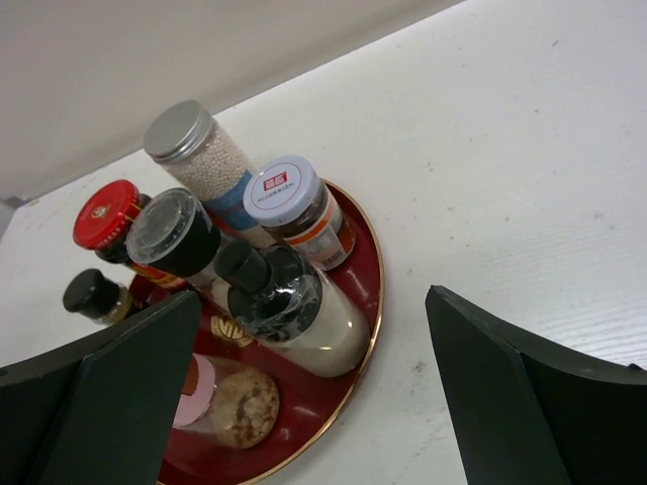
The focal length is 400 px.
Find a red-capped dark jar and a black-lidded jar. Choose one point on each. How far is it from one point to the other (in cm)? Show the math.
Red-capped dark jar: pixel (102, 226), depth ≈ 30.8 cm
Black-lidded jar: pixel (93, 295), depth ≈ 32.4 cm
Offset in the image plane ≈ 5.8 cm
Depth offset = 32.4 - 30.8 = 1.6 cm
Total distance = sqrt(offset in the image plane^2 + depth offset^2) = sqrt(5.8^2 + 1.6^2) = 6.0 cm
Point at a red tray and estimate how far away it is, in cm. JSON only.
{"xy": [313, 401], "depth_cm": 30.4}
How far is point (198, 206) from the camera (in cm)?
28.2
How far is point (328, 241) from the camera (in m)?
0.327
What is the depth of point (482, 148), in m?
0.362
